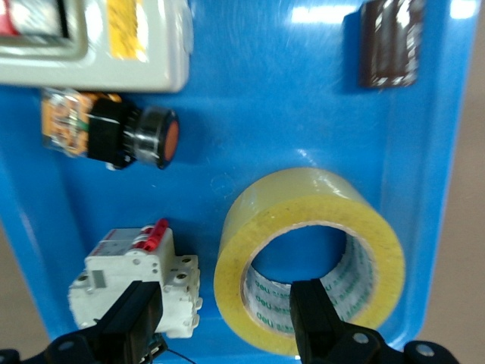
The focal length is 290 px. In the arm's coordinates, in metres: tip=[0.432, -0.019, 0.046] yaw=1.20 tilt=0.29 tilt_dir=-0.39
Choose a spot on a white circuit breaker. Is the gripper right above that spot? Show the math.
White circuit breaker: pixel (121, 267)
Going straight down, the gripper lands at: (226, 295)
Offset right in the picture ≈ -0.064 m
Offset up in the picture ≈ 0.008 m
Picture right, in the arm's axes = (cos(yaw), sin(yaw)) = (cos(1.20), sin(1.20)) = (0.362, 0.932)
Picture up, in the arm's axes = (-sin(yaw), cos(yaw)) = (-0.932, 0.362)
Move = offset right × picture right + offset up × picture up = -0.064 × (0.362, 0.932) + 0.008 × (-0.932, 0.362) = (-0.031, -0.057) m
Goal = tip + move = (0.432, -0.019) + (-0.031, -0.057) = (0.401, -0.076) m
Distance to move = √((-0.031)² + (-0.057)²) = 0.065 m
Lined up (within 0.02 m)? 0.065 ≥ 0.02, so no
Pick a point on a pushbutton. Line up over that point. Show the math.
Pushbutton: pixel (125, 136)
Going straight down, the gripper lands at: (226, 295)
Offset right in the picture ≈ -0.052 m
Offset up in the picture ≈ 0.086 m
Picture right, in the arm's axes = (cos(yaw), sin(yaw)) = (cos(1.20), sin(1.20)) = (0.362, 0.932)
Picture up, in the arm's axes = (-sin(yaw), cos(yaw)) = (-0.932, 0.362)
Move = offset right × picture right + offset up × picture up = -0.052 × (0.362, 0.932) + 0.086 × (-0.932, 0.362) = (-0.099, -0.017) m
Goal = tip + move = (0.432, -0.019) + (-0.099, -0.017) = (0.333, -0.036) m
Distance to move = √((-0.099)² + (-0.017)²) = 0.100 m
Lined up before the move (within 0.02 m)? 0.100 ≥ 0.02, so no
